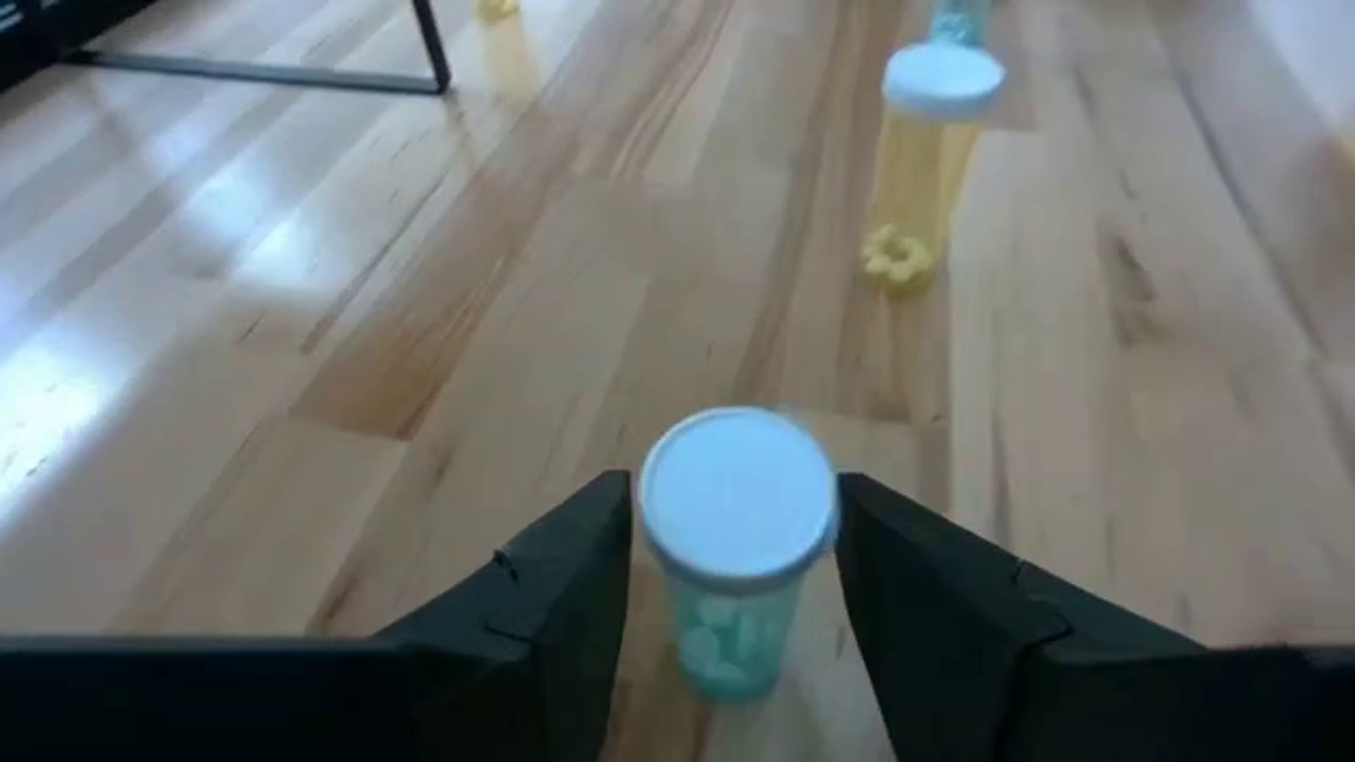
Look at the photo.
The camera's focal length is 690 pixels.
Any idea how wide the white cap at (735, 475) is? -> 0.023 m.
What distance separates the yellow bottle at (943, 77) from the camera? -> 0.159 m.
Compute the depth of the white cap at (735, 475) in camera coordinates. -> 0.084 m.
